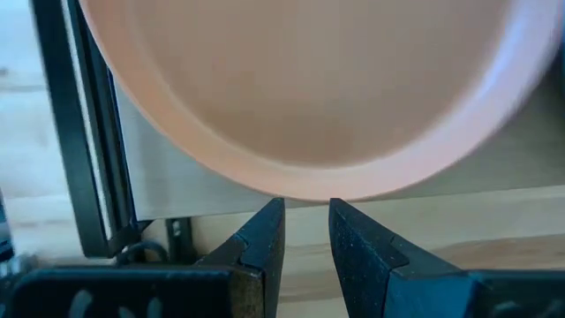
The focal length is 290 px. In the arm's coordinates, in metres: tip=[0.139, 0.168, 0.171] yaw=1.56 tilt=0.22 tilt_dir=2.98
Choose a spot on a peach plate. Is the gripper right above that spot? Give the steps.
Peach plate: pixel (309, 88)
Where the gripper would land: (304, 194)
Error right in the image ≈ 0.003 m
Error up in the image ≈ 0.050 m
Image right, in the arm's axes = (cos(yaw), sin(yaw)) = (cos(1.56), sin(1.56)) = (0.011, 1.000)
Image up, in the arm's axes = (-sin(yaw), cos(yaw)) = (-1.000, 0.011)
Move = error right · image right + error up · image up = 0.003 · (0.011, 1.000) + 0.050 · (-1.000, 0.011) = (-0.050, 0.004) m
New position = tip + move = (0.139, 0.168) + (-0.050, 0.004) = (0.089, 0.172) m
Distance to move = √((-0.050)² + 0.004²) = 0.050 m
Lined up (within 0.02 m)? 0.050 ≥ 0.02, so no
